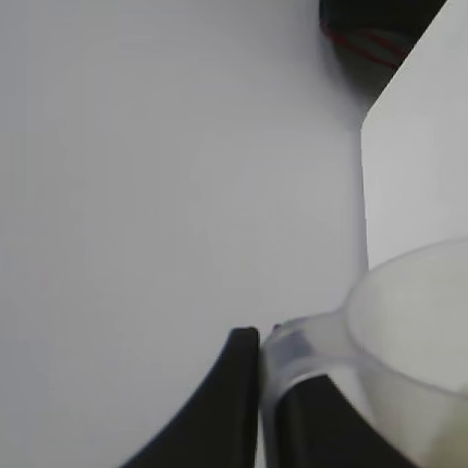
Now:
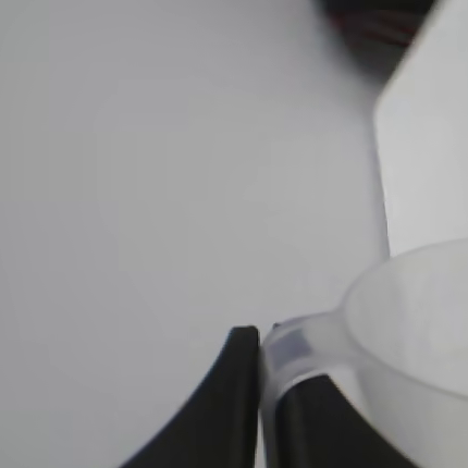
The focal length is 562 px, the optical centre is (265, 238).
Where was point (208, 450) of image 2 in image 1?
on the gripper
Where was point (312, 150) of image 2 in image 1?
[294, 166]
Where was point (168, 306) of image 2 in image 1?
[157, 313]
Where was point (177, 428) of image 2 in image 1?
on the gripper
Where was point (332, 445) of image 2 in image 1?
on the gripper
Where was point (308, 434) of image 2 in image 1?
on the gripper
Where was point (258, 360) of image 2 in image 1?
on the gripper
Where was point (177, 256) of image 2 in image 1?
[165, 267]
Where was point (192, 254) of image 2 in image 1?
[179, 264]
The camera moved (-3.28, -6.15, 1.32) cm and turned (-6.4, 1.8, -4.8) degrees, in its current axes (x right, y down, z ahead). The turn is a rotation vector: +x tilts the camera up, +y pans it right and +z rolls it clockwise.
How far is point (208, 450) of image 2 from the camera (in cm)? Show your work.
Match in image 1: it moves with the camera, so can't triangulate
Depth by eye: about 7.5 cm
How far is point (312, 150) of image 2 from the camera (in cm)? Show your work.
Match in image 1: (294, 166)
Lens distortion: small
With the camera's turn undone = (294, 166) rotated by (6.4, -1.8, 4.8) degrees = (285, 103)
Parallax in y = 103 - 150 = -47 px
Pixels from centre = 103 - 238 = -135 px
Depth = (focal length * move down - pixels from centre * move ahead) / parallax = (562 * (-6.15) - (-135) * 1.32) / (-47) = (-3456.3 - (-178.2)) / (-47) = -3278.1 / (-47) = 69.7 cm
